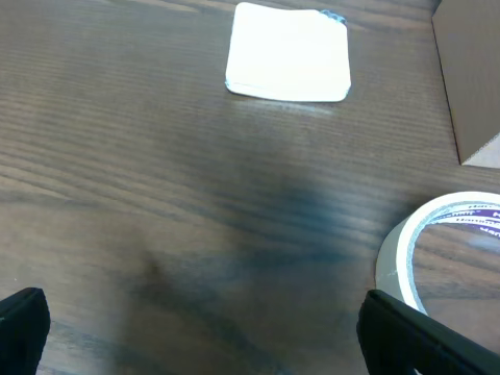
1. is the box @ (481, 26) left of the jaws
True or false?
False.
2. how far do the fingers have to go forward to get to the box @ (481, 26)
14.4 centimeters.
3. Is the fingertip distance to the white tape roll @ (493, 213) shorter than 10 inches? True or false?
True.
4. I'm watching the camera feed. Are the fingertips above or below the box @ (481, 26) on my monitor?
Below.
